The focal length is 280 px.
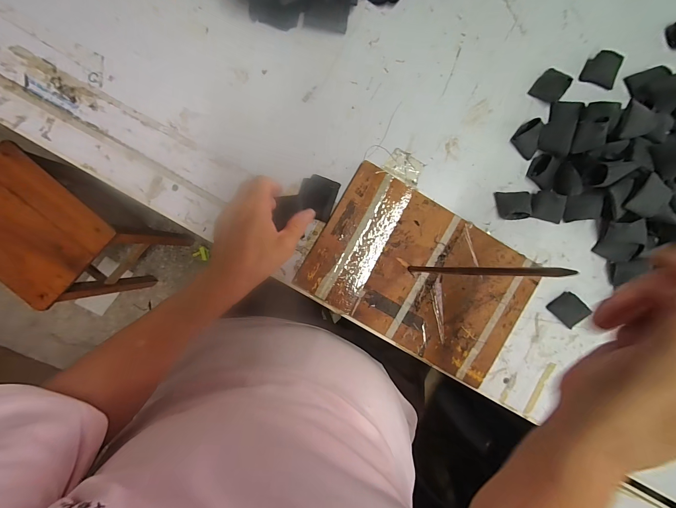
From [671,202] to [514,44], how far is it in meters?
0.272

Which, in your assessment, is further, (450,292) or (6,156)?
(6,156)

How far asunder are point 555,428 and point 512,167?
31.5 centimetres

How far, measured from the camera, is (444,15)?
1.228 feet

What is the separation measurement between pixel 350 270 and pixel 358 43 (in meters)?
0.293

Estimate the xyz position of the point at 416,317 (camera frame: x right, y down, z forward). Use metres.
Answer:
(0.099, 0.080, 0.359)

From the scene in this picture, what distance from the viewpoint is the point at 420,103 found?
0.372 meters

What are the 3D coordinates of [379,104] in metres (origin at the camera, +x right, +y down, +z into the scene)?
(0.053, -0.194, 0.369)

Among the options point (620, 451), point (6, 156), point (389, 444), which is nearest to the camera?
point (620, 451)

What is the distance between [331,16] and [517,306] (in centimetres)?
43.6

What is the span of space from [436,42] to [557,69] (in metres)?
0.162

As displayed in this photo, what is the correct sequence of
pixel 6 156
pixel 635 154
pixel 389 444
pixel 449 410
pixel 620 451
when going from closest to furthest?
pixel 620 451 → pixel 389 444 → pixel 635 154 → pixel 6 156 → pixel 449 410

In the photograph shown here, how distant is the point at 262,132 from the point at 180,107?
0.105 m

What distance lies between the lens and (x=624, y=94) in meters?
0.371

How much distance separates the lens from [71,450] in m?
0.189

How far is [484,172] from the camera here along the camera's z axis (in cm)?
37.7

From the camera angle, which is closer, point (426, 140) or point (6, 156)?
point (426, 140)

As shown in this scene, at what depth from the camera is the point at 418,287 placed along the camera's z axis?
0.359 meters

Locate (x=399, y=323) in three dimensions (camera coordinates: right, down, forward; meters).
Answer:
(0.077, 0.088, 0.357)

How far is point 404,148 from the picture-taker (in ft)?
1.217

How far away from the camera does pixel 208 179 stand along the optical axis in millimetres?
359

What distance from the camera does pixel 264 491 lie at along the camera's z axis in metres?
0.170
